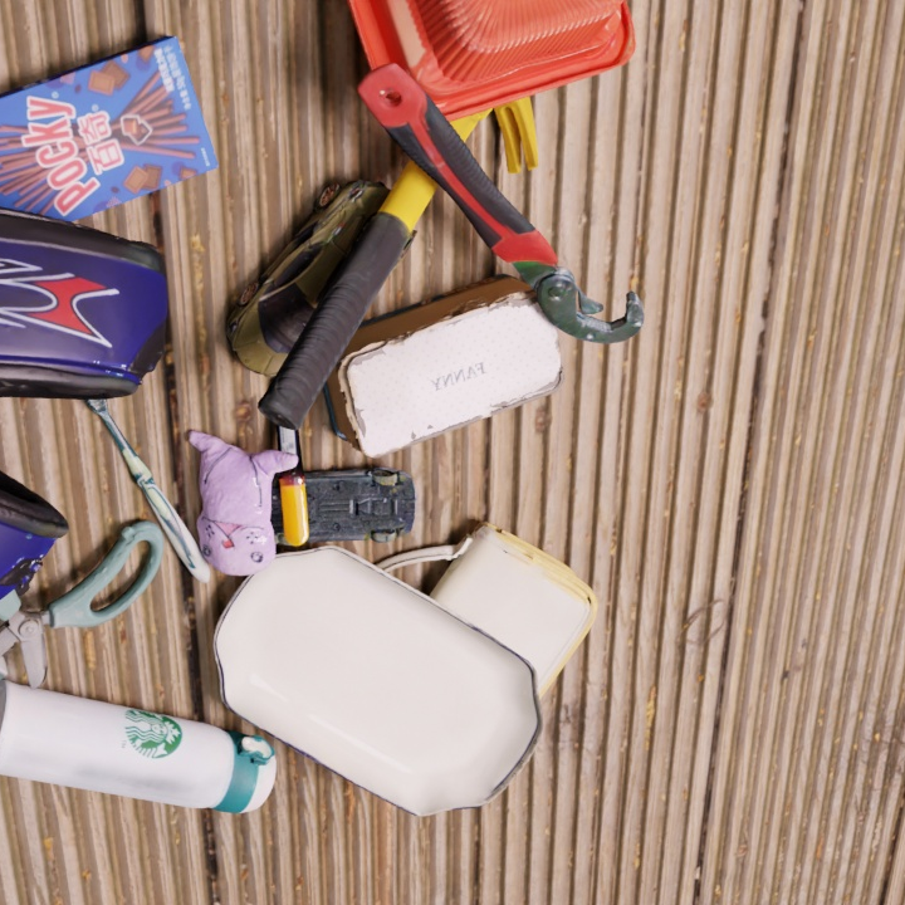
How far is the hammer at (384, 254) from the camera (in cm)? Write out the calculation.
Edges: (531, 99), (260, 404)
Real size across the view ~ 26.8 cm
Apparent size = sqrt((531 - 260)**2 + (404 - 99)**2) = 408 px
Focal length ~ 1150 px
Distance = focal length * real size / apparent size = 1150 * 26.8 / 408 = 75.5 cm
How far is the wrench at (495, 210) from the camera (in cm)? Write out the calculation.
Edges: (360, 82), (626, 340)
Real size across the view ~ 24.1 cm
Apparent size = sqrt((626 - 360)**2 + (340 - 82)**2) = 371 px
Distance = focal length * real size / apparent size = 1150 * 24.1 / 371 = 74.7 cm
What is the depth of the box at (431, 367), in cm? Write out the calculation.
Edges: (330, 419), (559, 333)
Real size across the view ~ 17.8 cm
Apparent size = sqrt((559 - 330)**2 + (419 - 333)**2) = 245 px
Distance = focal length * real size / apparent size = 1150 * 17.8 / 245 = 83.6 cm
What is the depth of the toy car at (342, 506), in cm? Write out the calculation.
Edges: (272, 507), (414, 504)
Real size across the view ~ 10.7 cm
Apparent size = sqrt((414 - 272)**2 + (507 - 504)**2) = 142 px
Distance = focal length * real size / apparent size = 1150 * 10.7 / 142 = 86.7 cm
